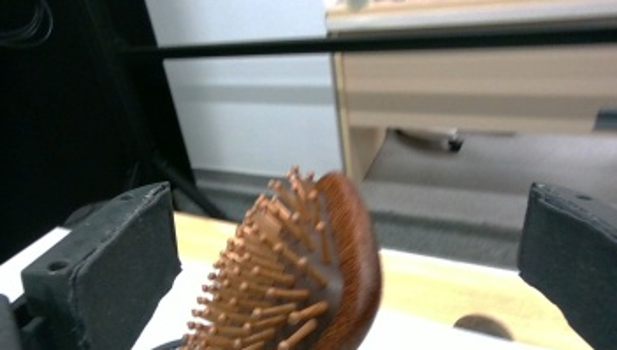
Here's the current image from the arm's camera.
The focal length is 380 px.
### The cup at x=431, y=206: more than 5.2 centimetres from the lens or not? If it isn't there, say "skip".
skip

### Where in the image can you see the brush? If it isn't there, say "skip".
x=301, y=287

